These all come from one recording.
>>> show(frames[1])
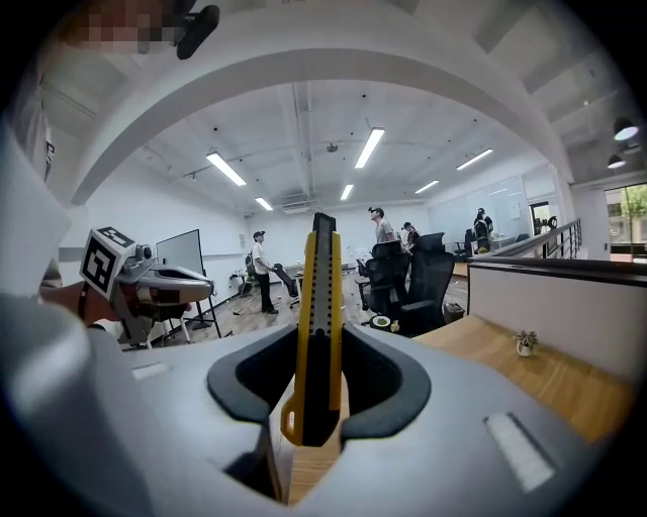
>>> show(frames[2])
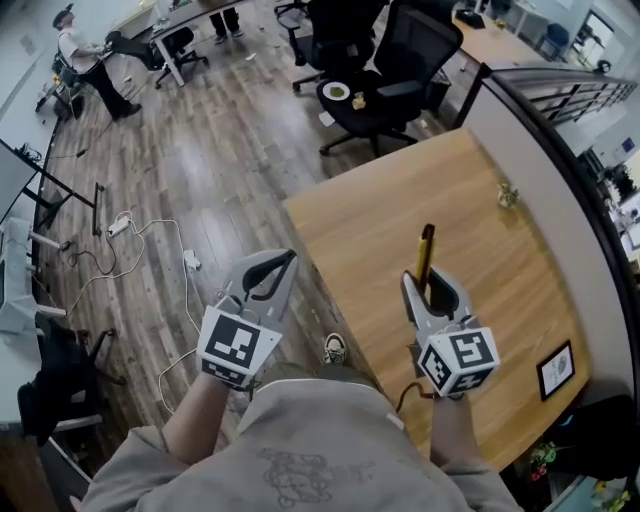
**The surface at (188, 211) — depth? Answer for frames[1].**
10.1 feet

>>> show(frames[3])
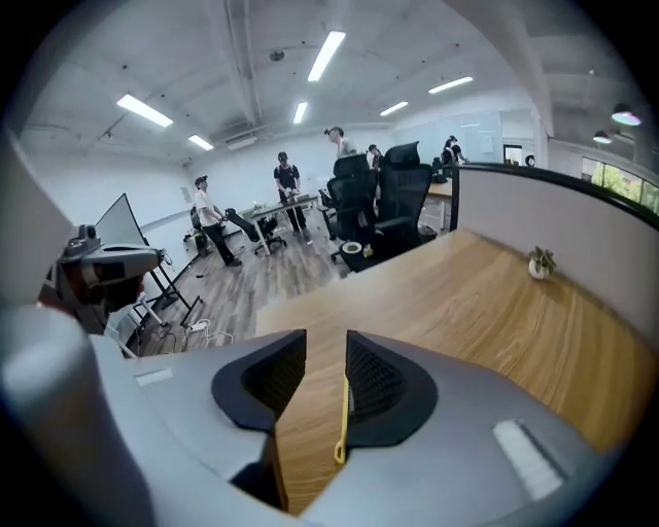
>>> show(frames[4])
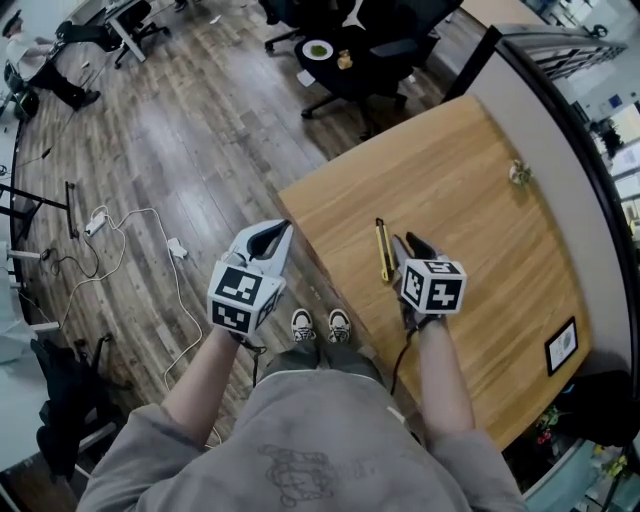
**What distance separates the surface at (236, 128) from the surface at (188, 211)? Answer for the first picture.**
7.9 feet

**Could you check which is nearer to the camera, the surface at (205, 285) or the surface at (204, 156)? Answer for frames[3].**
the surface at (205, 285)

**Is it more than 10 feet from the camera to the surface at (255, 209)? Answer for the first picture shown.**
yes

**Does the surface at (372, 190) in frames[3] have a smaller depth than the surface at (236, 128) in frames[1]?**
yes

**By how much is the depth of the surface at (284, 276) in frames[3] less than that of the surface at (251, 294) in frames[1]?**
10.2 feet

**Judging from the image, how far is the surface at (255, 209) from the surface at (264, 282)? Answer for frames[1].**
13.4 feet

